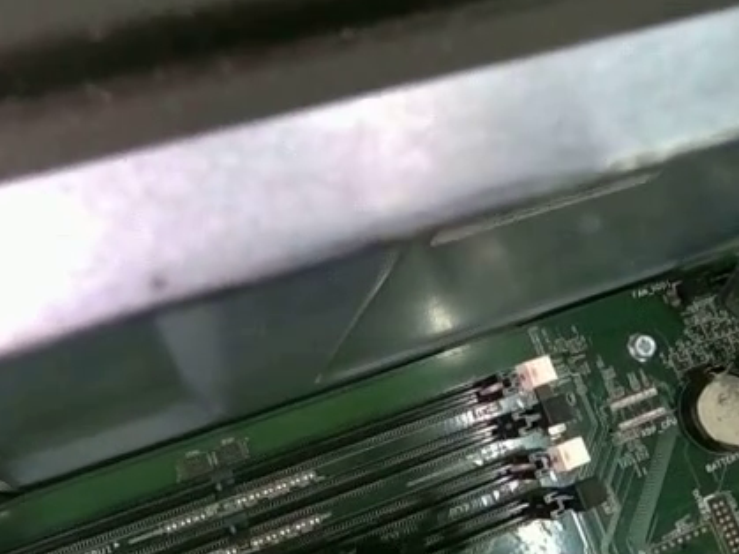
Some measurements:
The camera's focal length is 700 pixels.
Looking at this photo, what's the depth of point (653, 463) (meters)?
0.186 meters.

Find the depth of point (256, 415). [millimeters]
171 millimeters.

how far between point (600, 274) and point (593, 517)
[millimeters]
64 millimeters.

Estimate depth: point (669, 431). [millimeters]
189 millimeters.

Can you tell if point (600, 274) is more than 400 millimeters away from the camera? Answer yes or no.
No.

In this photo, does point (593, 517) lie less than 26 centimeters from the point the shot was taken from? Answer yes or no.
Yes.

